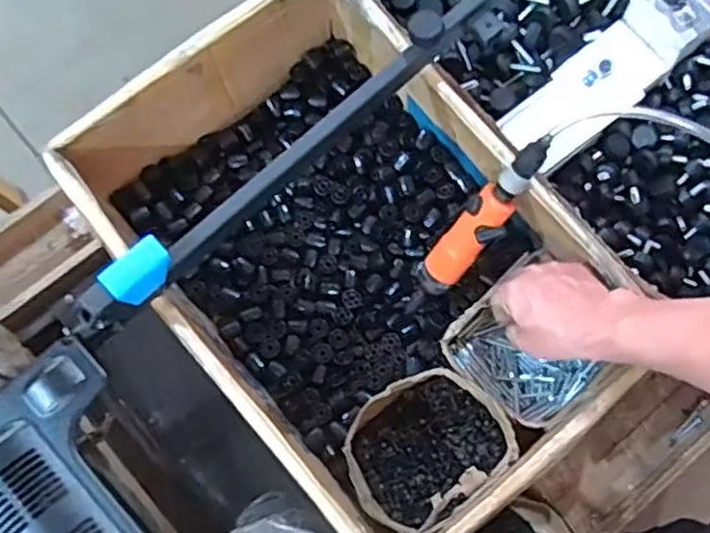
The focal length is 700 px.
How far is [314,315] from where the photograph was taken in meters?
0.78

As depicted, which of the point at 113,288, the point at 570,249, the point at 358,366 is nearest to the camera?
the point at 113,288

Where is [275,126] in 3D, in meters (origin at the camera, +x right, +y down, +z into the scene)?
(-0.086, -0.159, 0.845)

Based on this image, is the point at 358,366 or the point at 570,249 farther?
the point at 358,366

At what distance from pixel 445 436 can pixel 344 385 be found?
120mm

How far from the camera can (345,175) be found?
80.9 centimetres

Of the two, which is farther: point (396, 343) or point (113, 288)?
point (396, 343)

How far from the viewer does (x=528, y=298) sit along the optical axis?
2.056 ft

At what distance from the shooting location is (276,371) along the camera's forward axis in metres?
0.76

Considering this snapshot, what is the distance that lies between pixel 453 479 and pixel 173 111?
475 millimetres

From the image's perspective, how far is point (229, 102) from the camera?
812 millimetres

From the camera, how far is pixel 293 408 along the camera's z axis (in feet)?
2.44

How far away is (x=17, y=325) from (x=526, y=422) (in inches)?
22.98

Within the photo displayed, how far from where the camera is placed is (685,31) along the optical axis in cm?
76.5

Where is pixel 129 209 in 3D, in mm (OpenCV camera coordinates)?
(-238, -59, 798)

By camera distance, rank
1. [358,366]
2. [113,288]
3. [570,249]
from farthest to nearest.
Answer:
[358,366] → [570,249] → [113,288]

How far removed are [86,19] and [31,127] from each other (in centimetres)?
29.9

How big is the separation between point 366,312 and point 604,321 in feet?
0.96

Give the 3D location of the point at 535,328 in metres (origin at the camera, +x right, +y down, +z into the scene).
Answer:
(0.165, 0.057, 0.613)

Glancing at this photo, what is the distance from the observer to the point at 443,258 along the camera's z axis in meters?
0.71

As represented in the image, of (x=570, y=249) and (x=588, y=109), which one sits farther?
(x=588, y=109)

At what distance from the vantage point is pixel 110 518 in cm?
54.5
